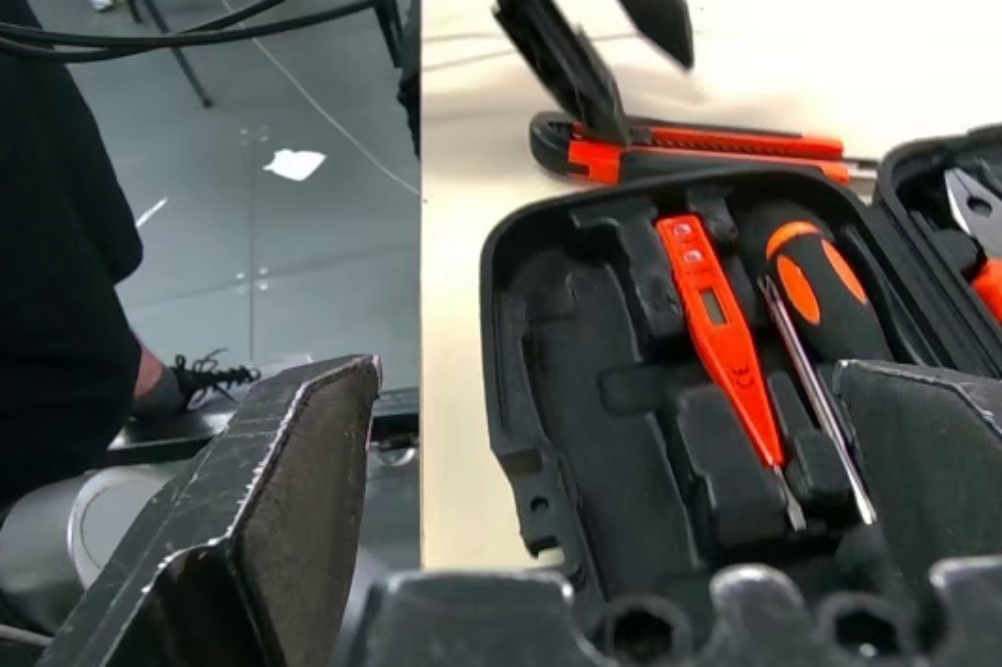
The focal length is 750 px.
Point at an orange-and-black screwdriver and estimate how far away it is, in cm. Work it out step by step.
Position in the image: (788, 247)
Opposite edges: (787, 303), (848, 265)
Apparent span = sqrt((848 - 787)^2 + (303 - 265)^2) = 72 px
True span: about 2.3 cm
Depth = focal length * true span / apparent span = 750 * 2.3 / 72 = 24.0 cm
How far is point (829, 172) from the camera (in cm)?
30.6
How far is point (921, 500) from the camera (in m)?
0.082
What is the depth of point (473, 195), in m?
0.316
